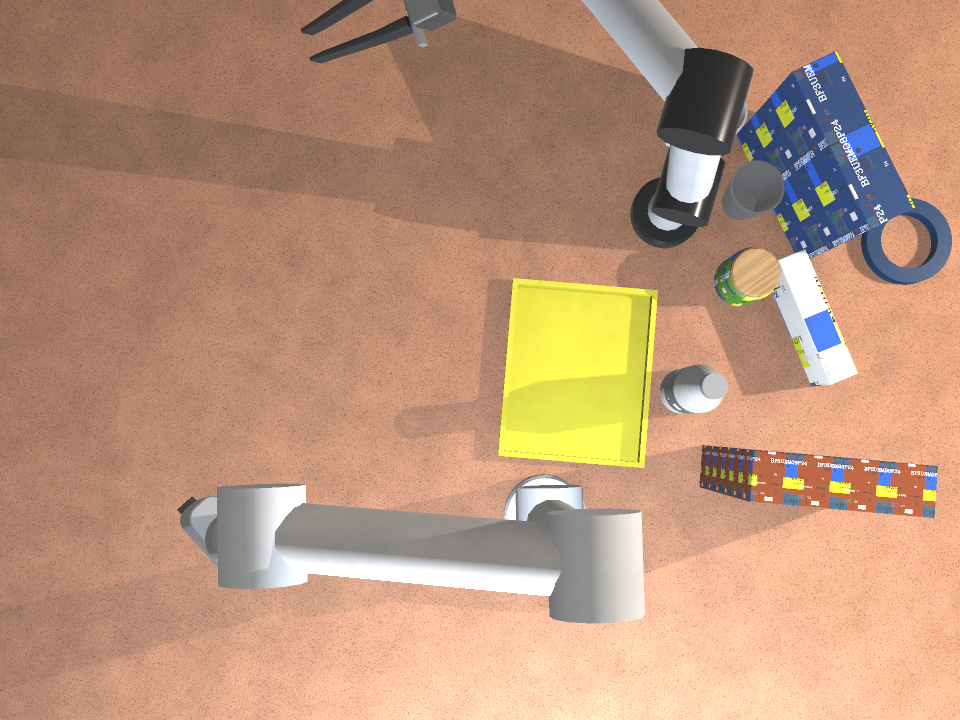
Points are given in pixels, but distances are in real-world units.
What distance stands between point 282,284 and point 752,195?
64.9 centimetres

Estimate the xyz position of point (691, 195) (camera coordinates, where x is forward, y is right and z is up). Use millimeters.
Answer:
(1359, 240, 187)

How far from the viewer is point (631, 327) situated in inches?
63.56

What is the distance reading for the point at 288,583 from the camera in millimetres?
1076

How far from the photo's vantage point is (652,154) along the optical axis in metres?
1.630

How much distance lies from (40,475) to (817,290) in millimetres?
1054

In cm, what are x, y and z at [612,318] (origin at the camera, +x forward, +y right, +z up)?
(161.5, 17.9, 5.6)

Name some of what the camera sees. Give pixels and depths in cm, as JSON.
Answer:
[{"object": "jar", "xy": [747, 276], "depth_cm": 151.2}, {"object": "tray", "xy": [578, 373], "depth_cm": 161.1}]

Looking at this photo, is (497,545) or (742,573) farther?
(742,573)

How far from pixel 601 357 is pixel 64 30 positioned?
0.860 metres

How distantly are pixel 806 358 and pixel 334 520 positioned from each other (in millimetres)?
776

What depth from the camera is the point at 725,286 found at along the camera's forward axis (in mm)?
1552

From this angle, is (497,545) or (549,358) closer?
(497,545)

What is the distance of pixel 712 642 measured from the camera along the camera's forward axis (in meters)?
1.595

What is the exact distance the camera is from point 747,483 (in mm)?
1321

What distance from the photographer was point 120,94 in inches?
64.40

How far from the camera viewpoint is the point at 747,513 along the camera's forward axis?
5.262 ft
